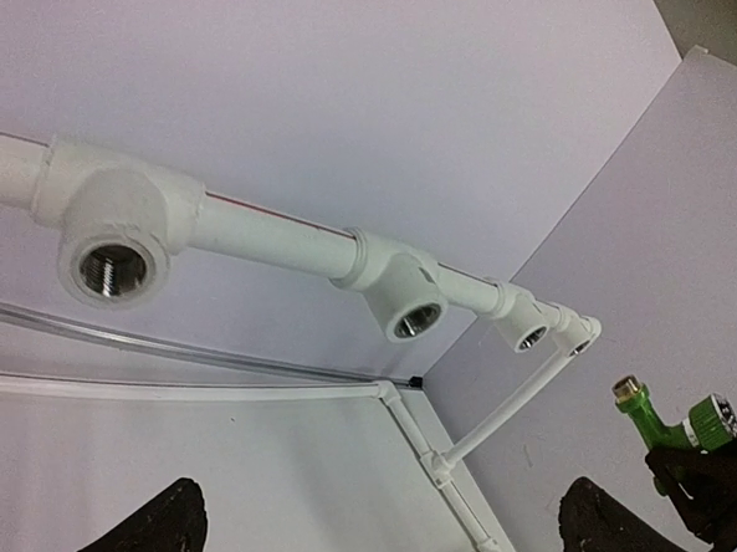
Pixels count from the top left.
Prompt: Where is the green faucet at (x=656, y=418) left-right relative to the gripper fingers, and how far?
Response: 197 millimeters right

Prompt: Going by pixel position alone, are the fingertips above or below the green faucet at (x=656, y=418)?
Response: below

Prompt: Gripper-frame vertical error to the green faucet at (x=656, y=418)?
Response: 109 millimeters down

